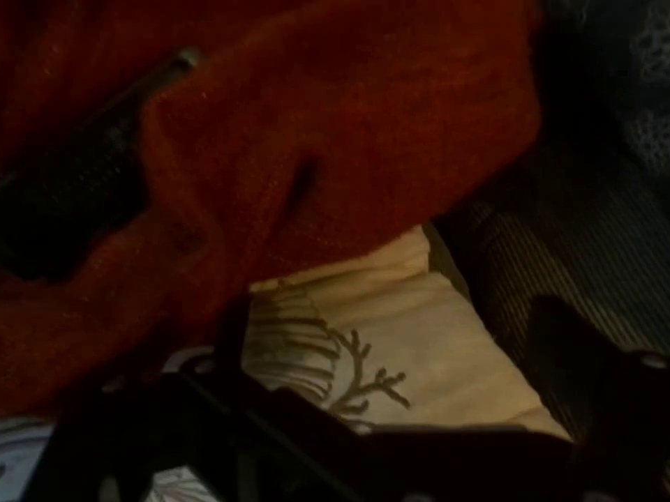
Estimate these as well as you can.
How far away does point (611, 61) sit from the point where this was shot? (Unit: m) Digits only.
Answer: 0.419
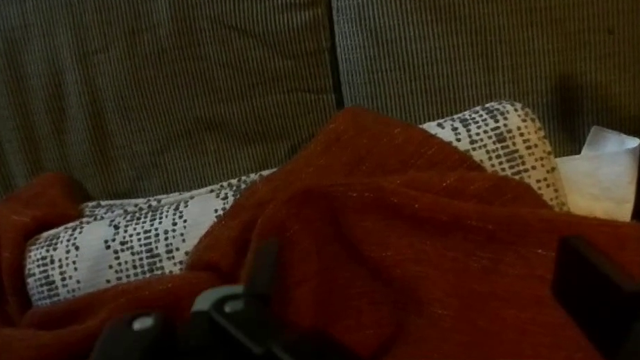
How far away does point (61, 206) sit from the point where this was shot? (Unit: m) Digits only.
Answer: 0.603
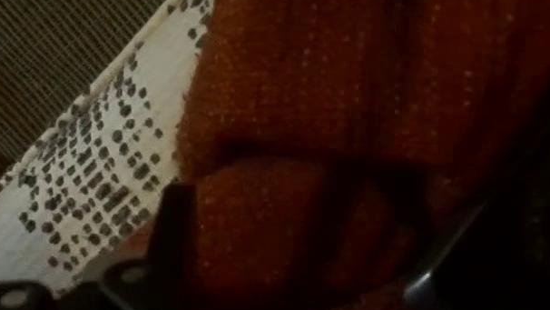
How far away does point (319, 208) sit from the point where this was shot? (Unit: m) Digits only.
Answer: 0.209
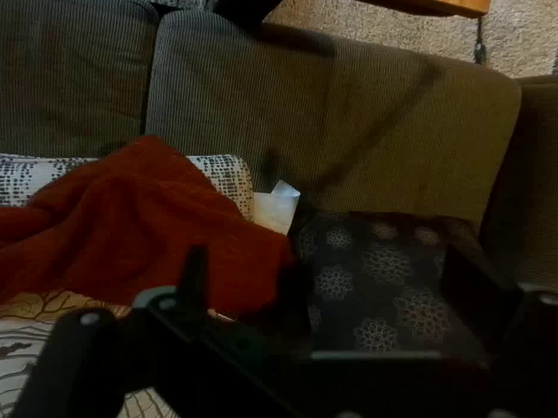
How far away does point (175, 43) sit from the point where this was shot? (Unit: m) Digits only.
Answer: 0.797
